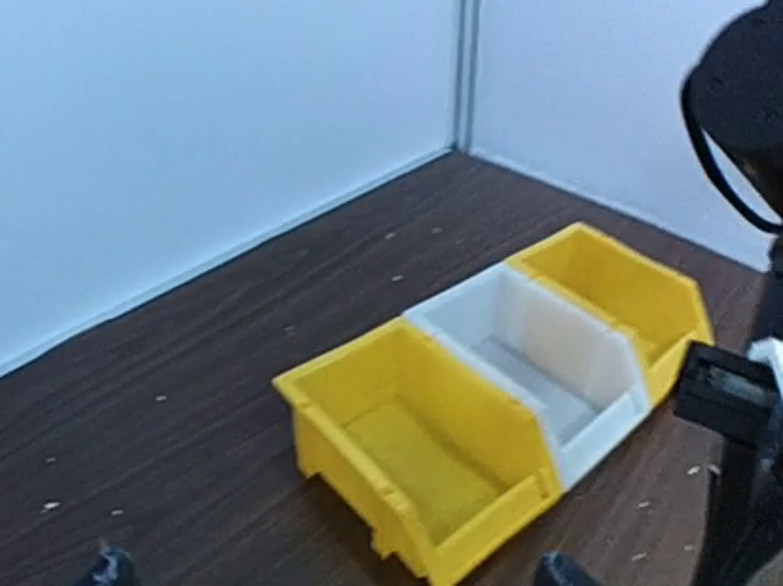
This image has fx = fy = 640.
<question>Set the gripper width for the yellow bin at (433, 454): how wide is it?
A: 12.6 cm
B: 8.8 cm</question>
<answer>A</answer>
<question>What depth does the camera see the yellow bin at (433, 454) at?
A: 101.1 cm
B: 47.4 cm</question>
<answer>B</answer>
